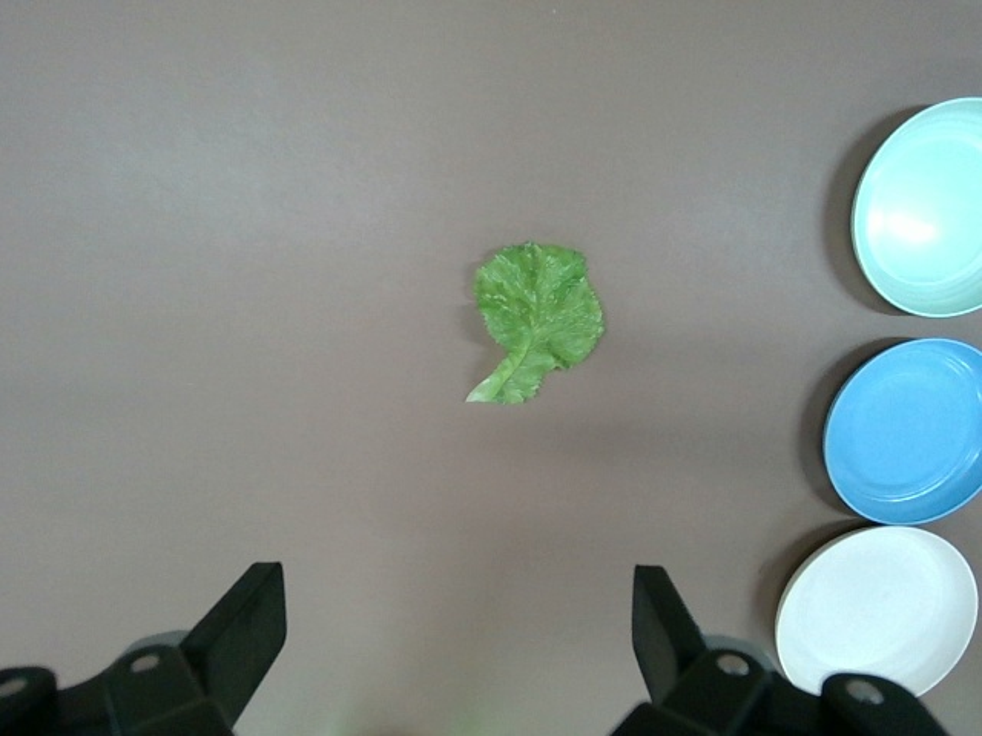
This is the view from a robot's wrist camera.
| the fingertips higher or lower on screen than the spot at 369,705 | Higher. |
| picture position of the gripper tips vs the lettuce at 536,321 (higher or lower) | Lower. |
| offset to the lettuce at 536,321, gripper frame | Right: 0.047m, up: 0.077m, forward: 0.391m. |
